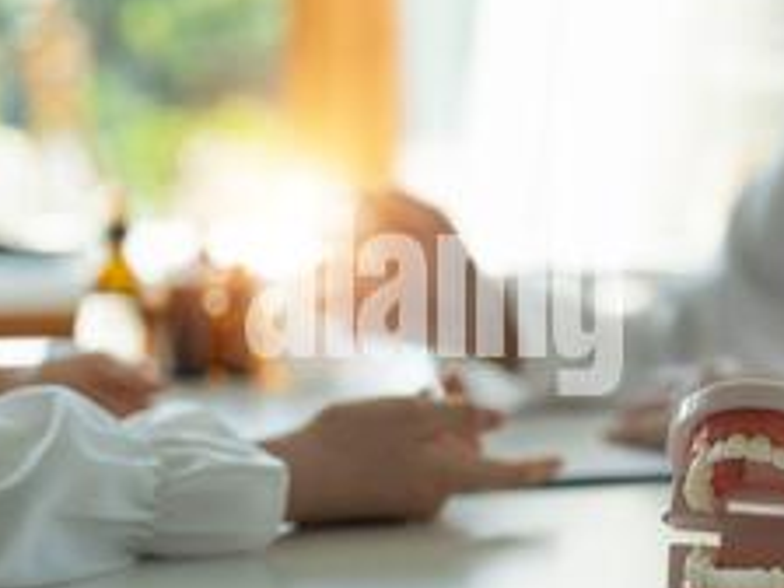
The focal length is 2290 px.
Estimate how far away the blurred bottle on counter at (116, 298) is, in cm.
210.4
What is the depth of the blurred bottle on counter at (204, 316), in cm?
195.1
